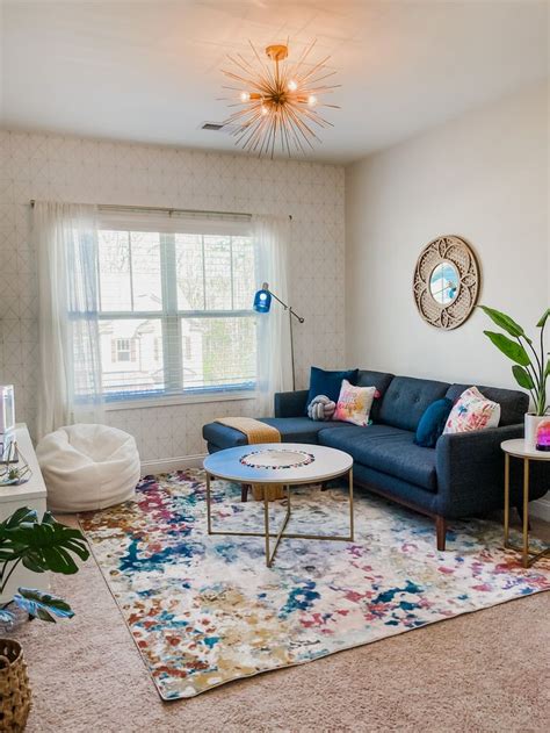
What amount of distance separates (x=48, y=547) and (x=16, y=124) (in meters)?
3.47

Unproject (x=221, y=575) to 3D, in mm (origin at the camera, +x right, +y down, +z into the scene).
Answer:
(-276, 1069, 3035)

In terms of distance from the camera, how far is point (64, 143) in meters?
4.59

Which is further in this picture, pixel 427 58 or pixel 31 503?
pixel 427 58

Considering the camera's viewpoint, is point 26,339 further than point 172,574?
Yes

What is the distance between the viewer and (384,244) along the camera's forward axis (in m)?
5.23

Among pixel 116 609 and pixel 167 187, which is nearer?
pixel 116 609

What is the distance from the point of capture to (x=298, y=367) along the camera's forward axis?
565cm

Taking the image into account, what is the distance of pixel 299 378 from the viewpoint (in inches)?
223

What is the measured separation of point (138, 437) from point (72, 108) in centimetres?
254

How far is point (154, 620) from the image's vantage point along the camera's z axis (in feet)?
8.54

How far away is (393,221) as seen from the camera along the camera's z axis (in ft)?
16.7

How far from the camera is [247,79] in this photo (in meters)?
3.54

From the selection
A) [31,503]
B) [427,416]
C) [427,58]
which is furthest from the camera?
[427,416]

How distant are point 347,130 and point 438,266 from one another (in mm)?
1250

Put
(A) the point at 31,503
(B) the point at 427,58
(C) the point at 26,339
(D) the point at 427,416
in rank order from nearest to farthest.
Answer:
(A) the point at 31,503
(B) the point at 427,58
(D) the point at 427,416
(C) the point at 26,339

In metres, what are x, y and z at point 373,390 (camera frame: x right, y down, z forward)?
(0.79, 0.20, 4.76)

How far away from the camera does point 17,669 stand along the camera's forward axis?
1863 mm

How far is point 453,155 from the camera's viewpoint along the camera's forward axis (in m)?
4.40

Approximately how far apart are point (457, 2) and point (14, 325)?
3.61 m

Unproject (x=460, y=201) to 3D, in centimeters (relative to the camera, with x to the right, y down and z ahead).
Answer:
(136, -121, 436)

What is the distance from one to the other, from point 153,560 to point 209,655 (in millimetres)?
1004

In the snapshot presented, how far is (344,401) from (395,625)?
2467 mm
